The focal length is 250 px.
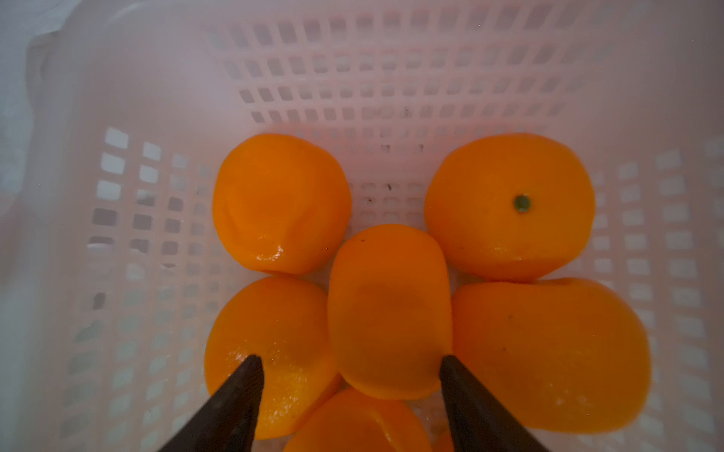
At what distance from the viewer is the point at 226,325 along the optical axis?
0.426ft

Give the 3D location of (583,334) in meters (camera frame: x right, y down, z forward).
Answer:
(0.086, 0.037, 0.093)

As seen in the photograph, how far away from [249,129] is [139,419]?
0.482ft

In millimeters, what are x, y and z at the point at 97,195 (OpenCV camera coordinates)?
(-102, -12, 103)

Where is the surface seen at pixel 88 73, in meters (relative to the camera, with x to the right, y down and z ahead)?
(-0.107, -0.058, 0.103)

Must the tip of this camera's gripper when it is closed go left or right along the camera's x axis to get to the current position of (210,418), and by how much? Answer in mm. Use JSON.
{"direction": "left", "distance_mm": 36}

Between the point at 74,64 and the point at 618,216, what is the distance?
241 millimetres

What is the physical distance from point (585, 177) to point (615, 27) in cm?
5.4

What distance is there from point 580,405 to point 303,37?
0.167 metres

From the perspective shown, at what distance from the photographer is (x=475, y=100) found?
0.413ft

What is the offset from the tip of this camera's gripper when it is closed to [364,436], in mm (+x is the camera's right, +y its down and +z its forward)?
(6, 34, 13)

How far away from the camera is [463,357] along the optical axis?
10.6cm

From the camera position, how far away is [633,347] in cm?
9.3

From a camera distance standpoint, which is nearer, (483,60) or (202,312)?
(483,60)

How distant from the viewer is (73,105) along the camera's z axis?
101 mm

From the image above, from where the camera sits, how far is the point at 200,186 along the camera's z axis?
146mm

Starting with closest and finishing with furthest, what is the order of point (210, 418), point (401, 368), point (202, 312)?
point (210, 418) → point (401, 368) → point (202, 312)

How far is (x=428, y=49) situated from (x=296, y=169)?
3.03 inches

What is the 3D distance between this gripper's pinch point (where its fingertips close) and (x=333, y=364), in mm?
37

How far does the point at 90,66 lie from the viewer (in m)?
0.103

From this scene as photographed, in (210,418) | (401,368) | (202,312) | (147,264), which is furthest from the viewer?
(202,312)

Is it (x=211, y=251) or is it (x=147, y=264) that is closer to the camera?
(x=147, y=264)

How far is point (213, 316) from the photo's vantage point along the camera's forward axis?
0.152 metres

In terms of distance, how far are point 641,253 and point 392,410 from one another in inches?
4.89

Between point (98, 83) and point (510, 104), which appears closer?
point (98, 83)

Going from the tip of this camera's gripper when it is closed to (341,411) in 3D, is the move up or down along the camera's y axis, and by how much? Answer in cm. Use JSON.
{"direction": "down", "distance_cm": 2.8}

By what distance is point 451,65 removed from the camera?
0.365ft
